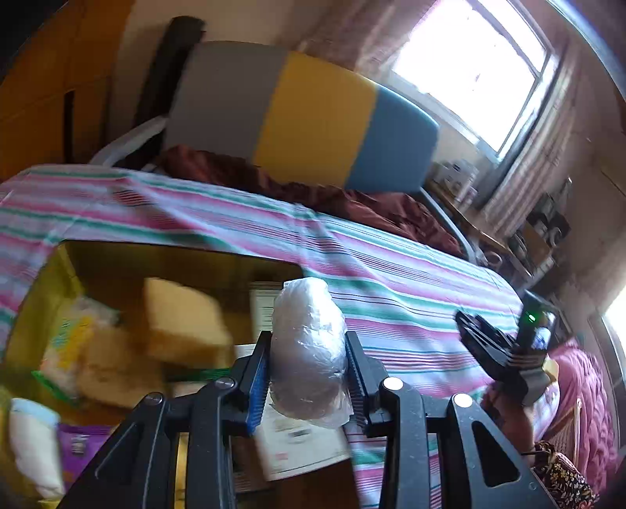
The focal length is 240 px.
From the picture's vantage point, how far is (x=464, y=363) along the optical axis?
0.303 meters

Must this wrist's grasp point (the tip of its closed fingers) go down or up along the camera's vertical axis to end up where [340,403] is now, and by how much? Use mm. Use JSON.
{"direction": "down", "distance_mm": 23}

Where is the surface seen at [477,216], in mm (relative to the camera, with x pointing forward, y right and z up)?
(1320, 1175, 394)

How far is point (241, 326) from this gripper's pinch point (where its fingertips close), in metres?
0.116

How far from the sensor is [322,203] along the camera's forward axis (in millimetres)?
459

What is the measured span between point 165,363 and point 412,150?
3.635 feet

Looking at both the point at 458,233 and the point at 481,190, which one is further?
the point at 481,190

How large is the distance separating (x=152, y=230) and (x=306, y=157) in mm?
719

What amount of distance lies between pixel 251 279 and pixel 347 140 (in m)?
0.811

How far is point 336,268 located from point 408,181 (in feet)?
2.811

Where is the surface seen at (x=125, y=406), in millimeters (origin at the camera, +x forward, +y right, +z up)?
(111, -127, -92)

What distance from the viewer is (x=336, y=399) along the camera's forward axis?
0.093 metres

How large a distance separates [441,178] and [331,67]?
944 millimetres

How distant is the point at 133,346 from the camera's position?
0.140 meters

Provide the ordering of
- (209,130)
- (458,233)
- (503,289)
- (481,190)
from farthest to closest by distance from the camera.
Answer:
(481,190)
(458,233)
(209,130)
(503,289)

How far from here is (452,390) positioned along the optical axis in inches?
10.04

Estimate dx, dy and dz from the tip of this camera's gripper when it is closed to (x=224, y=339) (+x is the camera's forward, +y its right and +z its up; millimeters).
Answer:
(40, -63, -15)

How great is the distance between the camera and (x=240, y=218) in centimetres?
34.5

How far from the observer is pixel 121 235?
24.2 cm

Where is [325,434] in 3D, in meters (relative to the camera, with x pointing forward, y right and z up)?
(0.127, 0.011, -0.102)

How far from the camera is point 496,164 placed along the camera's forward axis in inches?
47.77

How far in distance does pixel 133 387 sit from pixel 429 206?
3.667ft

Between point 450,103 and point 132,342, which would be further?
point 450,103

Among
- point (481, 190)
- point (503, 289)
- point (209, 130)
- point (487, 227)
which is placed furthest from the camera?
point (481, 190)

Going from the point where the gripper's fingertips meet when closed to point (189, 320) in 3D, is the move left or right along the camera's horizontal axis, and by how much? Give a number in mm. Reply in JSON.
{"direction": "left", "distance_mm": 85}

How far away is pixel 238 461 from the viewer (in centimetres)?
11.8

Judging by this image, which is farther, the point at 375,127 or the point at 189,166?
the point at 375,127
